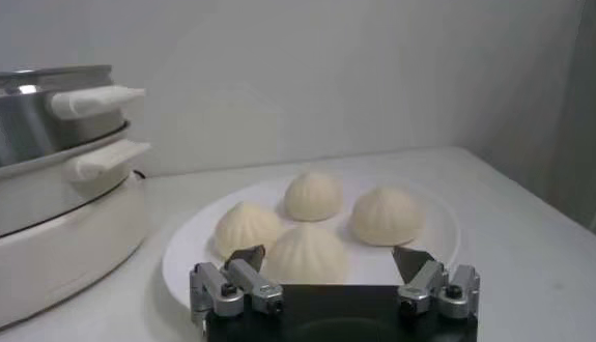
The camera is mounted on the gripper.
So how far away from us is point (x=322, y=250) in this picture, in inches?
11.6 inches
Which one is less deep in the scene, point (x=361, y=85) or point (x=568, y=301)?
point (x=568, y=301)
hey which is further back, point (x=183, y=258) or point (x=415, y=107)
point (x=415, y=107)
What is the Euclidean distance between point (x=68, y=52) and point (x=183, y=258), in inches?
20.2 inches
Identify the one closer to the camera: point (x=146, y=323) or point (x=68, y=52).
point (x=146, y=323)
